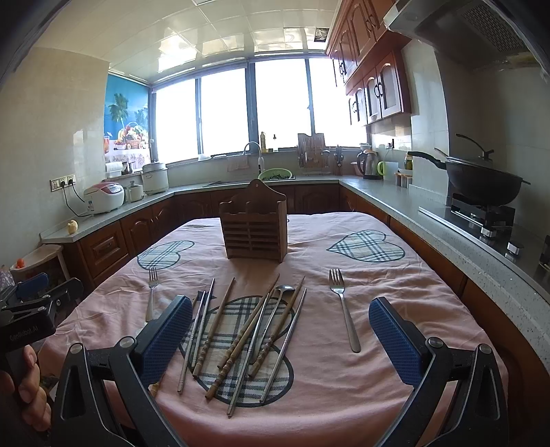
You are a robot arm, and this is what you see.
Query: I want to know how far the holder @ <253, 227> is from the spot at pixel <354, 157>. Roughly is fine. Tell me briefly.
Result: Looks like 2.2 metres.
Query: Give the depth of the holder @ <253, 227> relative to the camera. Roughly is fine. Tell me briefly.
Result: Somewhere near 0.5 metres.
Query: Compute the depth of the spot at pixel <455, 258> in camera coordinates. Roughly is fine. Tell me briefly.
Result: 0.3 metres from the camera.
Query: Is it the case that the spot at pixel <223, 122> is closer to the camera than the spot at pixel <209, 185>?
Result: nope
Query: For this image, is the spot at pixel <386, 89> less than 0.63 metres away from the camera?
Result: nope
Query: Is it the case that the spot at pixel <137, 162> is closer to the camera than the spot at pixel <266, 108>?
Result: yep
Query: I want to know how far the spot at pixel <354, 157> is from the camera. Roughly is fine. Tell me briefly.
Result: I'd say 2.2 metres.
